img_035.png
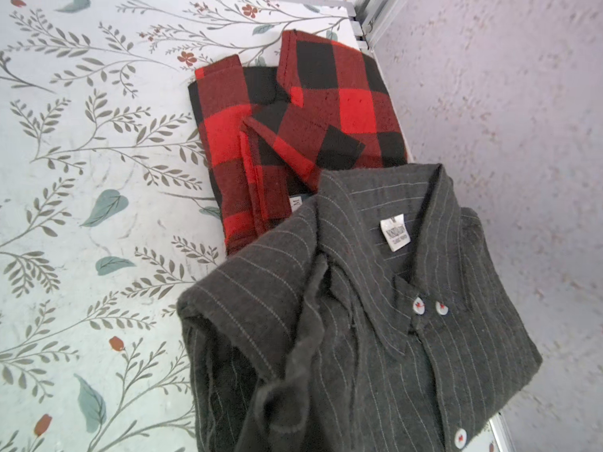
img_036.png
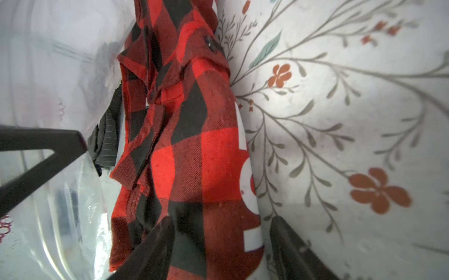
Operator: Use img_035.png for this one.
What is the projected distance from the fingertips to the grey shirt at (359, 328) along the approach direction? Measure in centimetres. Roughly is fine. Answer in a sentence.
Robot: The remaining forward travel before the fingers are even with the grey shirt at (359, 328) is 4 cm.
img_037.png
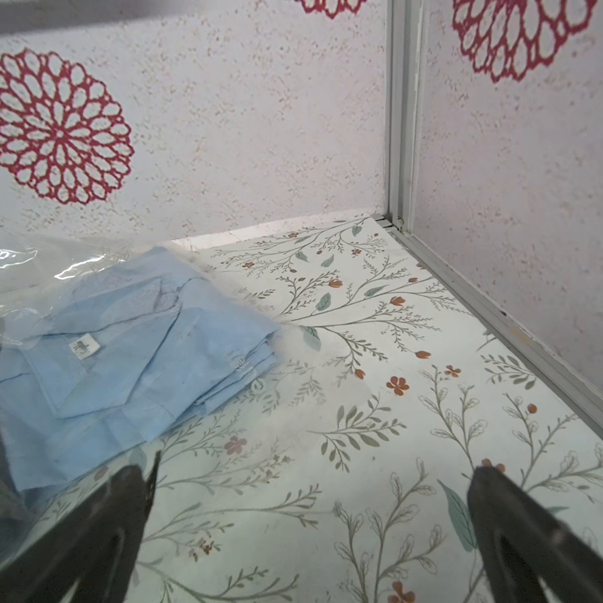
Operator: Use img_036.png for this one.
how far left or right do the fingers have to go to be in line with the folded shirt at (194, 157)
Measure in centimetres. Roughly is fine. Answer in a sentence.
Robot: Measured left/right from the fingertips, the folded shirt at (194, 157) sits 2 cm left.
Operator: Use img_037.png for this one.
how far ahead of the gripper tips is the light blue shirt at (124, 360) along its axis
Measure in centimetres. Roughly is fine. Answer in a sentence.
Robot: The axial distance from the jaws to the light blue shirt at (124, 360) is 17 cm.
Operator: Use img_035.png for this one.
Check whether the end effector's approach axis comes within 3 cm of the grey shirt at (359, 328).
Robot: no
